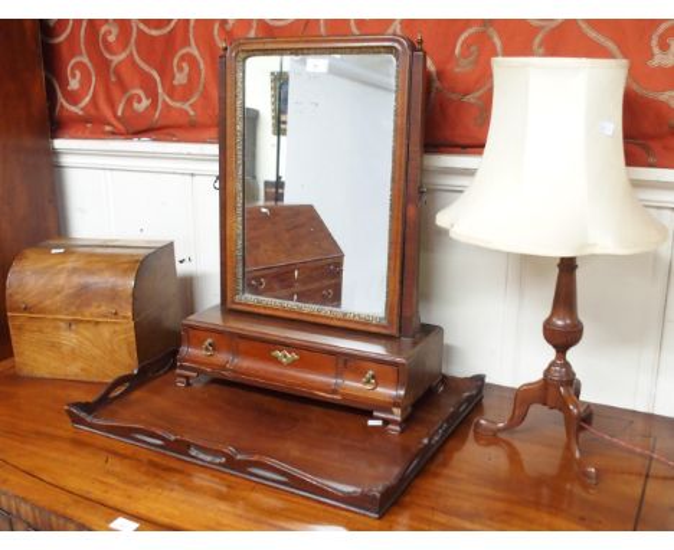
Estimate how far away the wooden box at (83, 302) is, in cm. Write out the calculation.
Endpoints: (6, 310), (181, 310)
Physical size ≈ 35.1 cm
Size in pixels = 181 − 6 = 175 px
Focal length ≈ 700 px
Distance from the camera = focal length × physical size / size in pixels = 700 × 35.1 / 175 = 140.4 cm
